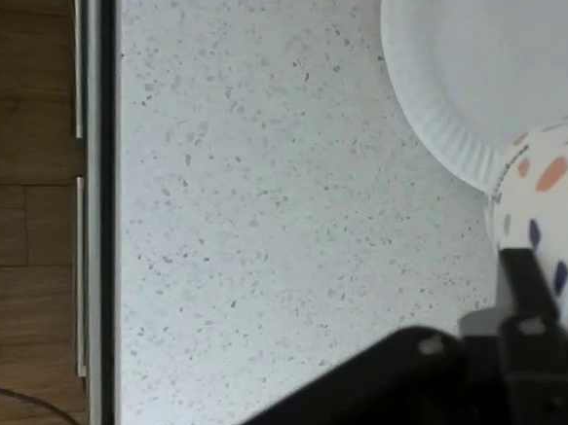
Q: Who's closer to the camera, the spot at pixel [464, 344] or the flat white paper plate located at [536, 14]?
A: The spot at pixel [464, 344]
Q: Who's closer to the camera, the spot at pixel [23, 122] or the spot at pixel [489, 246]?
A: The spot at pixel [489, 246]
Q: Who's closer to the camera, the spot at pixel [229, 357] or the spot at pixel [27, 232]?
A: The spot at pixel [229, 357]
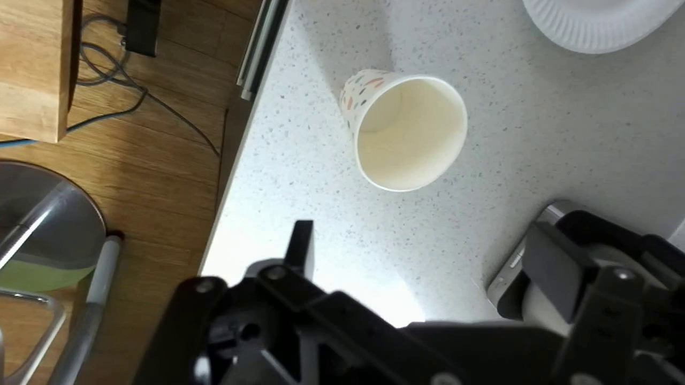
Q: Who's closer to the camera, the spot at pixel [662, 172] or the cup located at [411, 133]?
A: The cup located at [411, 133]
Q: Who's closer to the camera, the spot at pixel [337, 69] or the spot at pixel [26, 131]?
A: The spot at pixel [337, 69]
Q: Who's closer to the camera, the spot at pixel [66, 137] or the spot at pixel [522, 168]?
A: The spot at pixel [522, 168]
